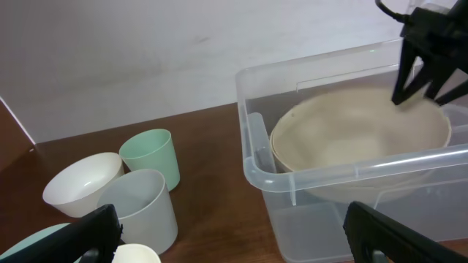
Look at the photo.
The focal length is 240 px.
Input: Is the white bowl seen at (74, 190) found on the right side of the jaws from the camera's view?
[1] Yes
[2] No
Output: [2]
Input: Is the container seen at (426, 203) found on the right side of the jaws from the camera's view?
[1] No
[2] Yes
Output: [2]
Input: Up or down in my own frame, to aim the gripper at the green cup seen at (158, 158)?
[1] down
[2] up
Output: [1]
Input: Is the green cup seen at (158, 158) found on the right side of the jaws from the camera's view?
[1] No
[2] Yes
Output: [1]
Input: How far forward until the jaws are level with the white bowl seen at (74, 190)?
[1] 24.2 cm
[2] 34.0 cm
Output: [1]
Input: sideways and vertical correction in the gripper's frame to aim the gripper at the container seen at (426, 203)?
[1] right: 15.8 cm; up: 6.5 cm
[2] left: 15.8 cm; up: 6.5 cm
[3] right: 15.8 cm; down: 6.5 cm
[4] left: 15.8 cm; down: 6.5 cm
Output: [3]
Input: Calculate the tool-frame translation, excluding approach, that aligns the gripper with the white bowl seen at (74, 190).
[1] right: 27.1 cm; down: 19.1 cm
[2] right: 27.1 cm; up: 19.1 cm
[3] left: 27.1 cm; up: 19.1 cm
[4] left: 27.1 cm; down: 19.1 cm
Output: [4]
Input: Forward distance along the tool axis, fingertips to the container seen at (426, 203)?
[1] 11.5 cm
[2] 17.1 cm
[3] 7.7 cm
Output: [3]
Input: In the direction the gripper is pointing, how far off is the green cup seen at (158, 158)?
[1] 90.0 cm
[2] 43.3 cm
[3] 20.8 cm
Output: [3]
